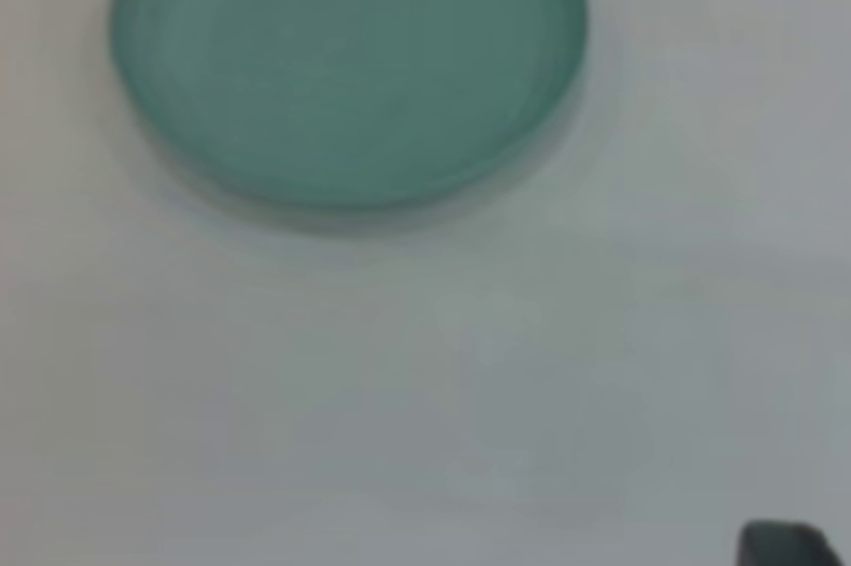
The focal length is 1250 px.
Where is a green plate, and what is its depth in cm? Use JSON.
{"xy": [352, 23], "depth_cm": 55.9}
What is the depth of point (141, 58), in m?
0.536
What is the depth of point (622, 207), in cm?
52.3
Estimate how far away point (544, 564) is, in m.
0.442
